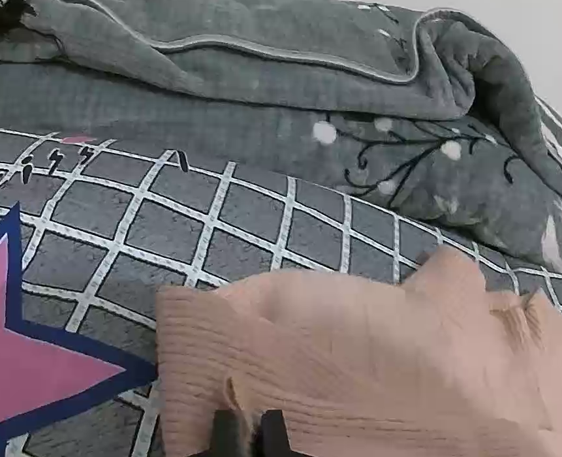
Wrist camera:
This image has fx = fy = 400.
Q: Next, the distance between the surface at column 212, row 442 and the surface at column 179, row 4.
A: Around 36 centimeters.
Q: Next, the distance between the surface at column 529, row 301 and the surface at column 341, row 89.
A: Around 22 centimeters.
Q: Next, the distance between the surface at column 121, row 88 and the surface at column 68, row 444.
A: Around 26 centimeters.
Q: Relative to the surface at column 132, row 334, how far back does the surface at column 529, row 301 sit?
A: 12 centimeters, approximately.
